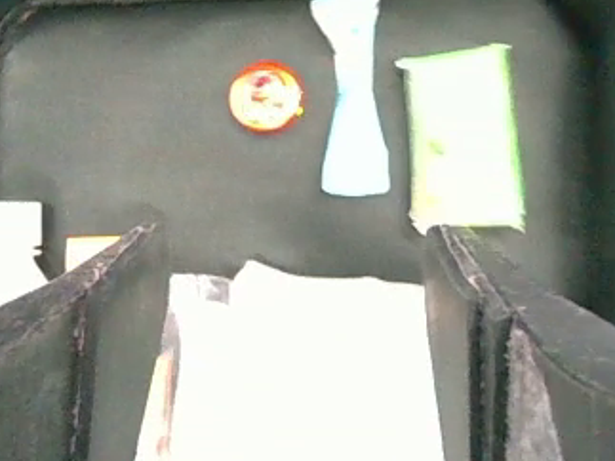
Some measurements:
distance camera to the white packets at x=307, y=433 = 22.5 centimeters
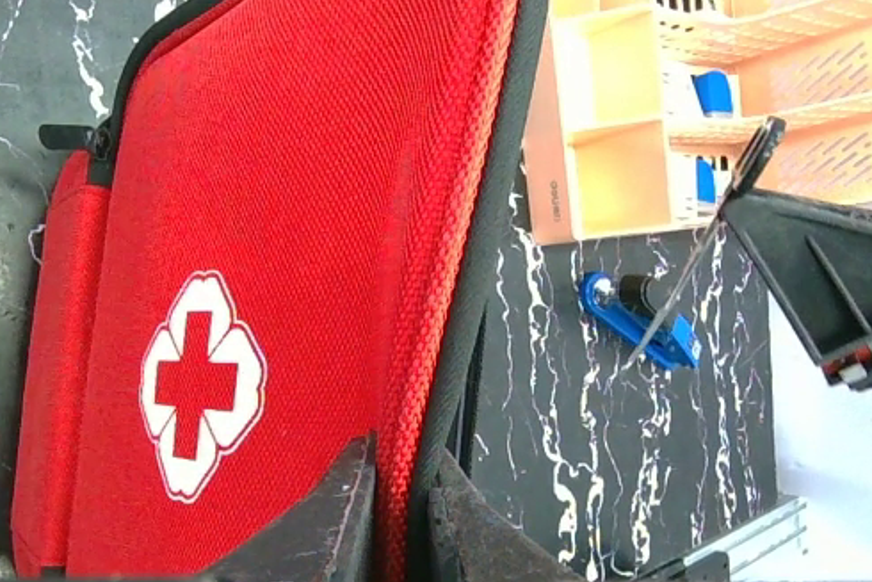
distance camera to the white cross at x=198, y=388 = 19.5 centimeters
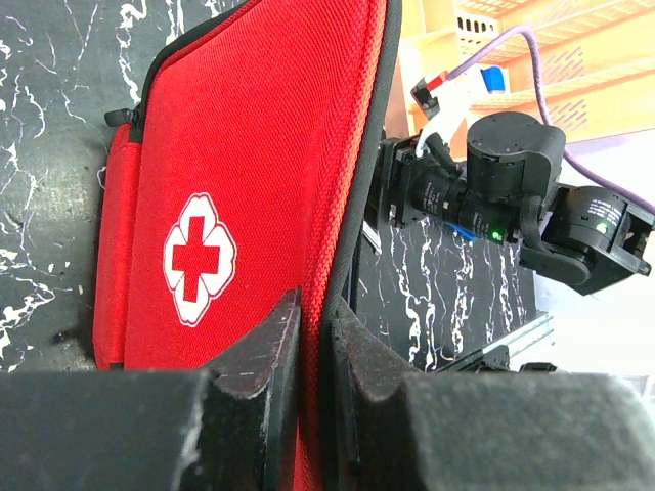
distance camera to the medicine kit at x=257, y=153 = 16.8 centimeters
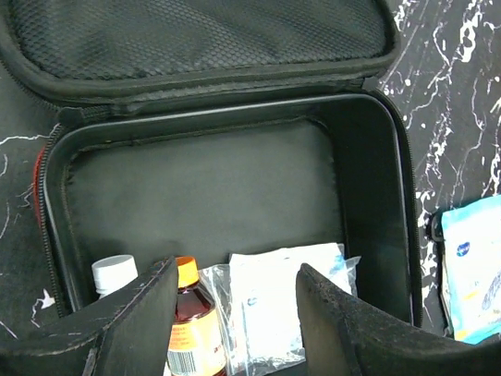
distance camera to the amber bottle at x=192, y=333 = 26.1 centimeters
